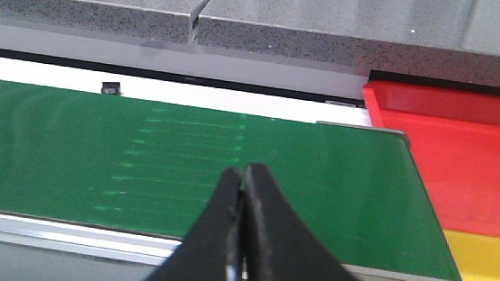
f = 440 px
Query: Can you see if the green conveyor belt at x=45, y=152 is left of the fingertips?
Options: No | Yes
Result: Yes
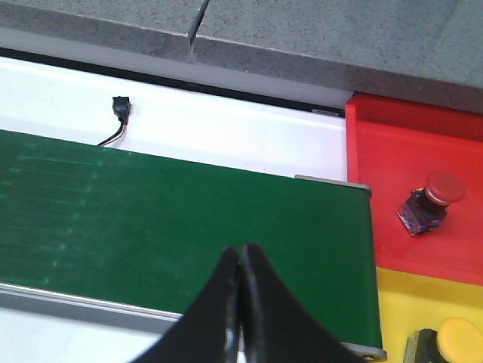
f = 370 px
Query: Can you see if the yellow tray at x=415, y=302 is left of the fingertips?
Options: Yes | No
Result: No
